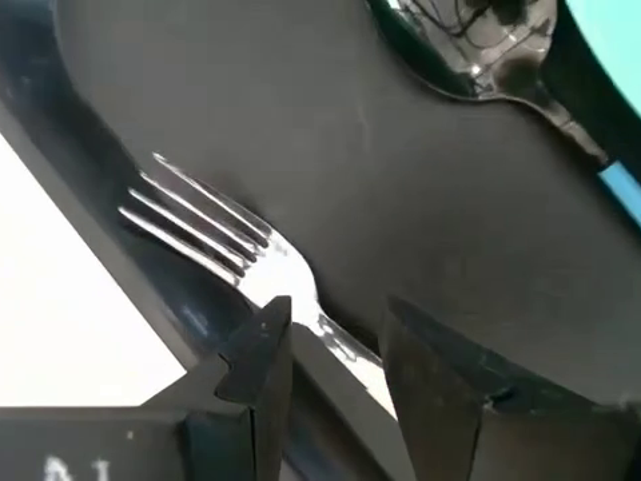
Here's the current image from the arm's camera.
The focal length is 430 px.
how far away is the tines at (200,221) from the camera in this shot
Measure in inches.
The tines at (200,221) sits about 5.8 inches away.
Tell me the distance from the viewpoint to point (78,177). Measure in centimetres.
Maybe 14.3 centimetres.
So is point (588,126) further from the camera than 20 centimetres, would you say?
No
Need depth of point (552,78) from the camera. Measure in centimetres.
Approximately 11.6 centimetres.
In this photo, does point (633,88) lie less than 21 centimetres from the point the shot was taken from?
Yes
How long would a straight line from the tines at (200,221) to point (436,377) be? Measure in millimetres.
roughly 100 millimetres
